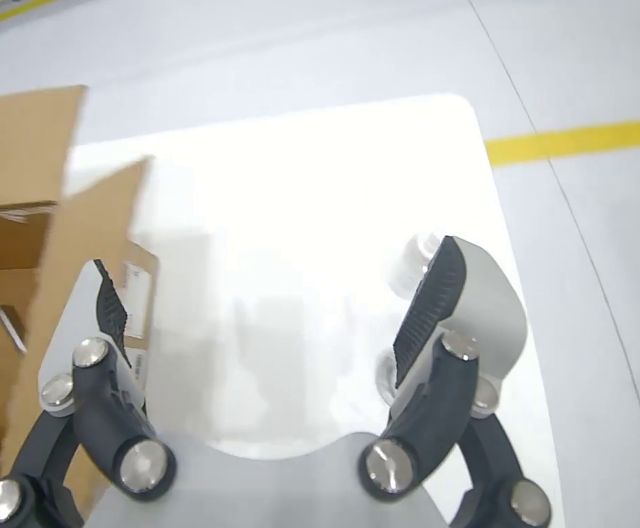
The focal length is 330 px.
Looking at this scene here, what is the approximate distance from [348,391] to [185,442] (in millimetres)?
297

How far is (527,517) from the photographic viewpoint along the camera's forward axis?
72 mm

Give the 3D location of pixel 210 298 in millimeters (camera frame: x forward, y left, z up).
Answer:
(375, 127, -43)

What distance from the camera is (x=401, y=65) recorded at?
117.4 centimetres

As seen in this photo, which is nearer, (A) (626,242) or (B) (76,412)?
(B) (76,412)

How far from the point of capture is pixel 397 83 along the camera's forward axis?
115.2 cm

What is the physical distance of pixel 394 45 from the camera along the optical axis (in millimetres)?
1205

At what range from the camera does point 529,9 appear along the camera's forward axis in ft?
3.933

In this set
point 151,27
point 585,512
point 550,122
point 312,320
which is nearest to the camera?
point 312,320

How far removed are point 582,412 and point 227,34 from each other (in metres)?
1.761

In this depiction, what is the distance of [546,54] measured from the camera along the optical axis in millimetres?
1131

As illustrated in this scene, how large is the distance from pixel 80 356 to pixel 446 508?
33.9 centimetres

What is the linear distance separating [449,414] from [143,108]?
1.545 m

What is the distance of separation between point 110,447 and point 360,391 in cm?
30.3

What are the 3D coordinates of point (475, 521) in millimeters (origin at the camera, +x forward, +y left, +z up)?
(74, -32, -53)

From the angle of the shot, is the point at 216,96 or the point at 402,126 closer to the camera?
the point at 402,126

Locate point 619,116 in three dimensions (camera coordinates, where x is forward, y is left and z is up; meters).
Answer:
(1.036, -0.955, 0.460)

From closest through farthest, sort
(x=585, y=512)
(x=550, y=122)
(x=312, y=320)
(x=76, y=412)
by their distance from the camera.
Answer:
(x=76, y=412) < (x=312, y=320) < (x=585, y=512) < (x=550, y=122)

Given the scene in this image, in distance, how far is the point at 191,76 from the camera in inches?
50.00

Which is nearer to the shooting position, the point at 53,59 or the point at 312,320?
the point at 312,320

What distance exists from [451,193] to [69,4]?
2.398m

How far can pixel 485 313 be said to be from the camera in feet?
0.275

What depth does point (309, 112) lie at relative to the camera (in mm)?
431
